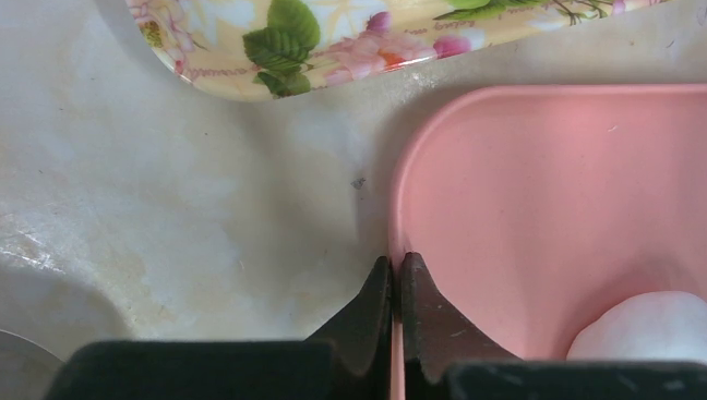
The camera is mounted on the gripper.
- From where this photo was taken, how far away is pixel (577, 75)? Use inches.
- 6.1 in
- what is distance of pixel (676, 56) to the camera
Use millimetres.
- 164 mm
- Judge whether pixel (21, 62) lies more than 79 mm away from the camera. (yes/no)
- yes
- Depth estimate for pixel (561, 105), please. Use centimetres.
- 15.4 cm
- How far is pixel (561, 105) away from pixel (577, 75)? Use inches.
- 0.5 in
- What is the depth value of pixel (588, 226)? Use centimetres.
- 16.9 cm
